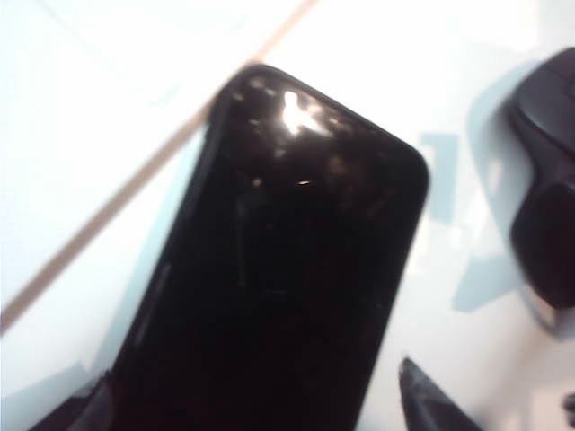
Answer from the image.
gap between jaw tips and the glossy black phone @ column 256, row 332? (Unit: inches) 1.3 in.
